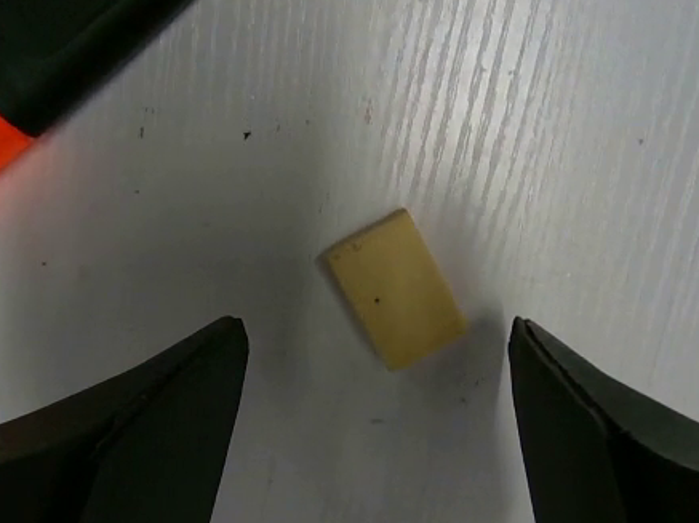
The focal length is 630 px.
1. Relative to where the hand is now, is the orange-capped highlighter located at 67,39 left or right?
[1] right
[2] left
2
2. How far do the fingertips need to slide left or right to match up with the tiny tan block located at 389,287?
right 0.3 centimeters
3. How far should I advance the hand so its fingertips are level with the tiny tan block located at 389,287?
0.6 centimeters
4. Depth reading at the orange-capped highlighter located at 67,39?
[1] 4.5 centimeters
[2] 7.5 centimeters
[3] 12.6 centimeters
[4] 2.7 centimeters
3
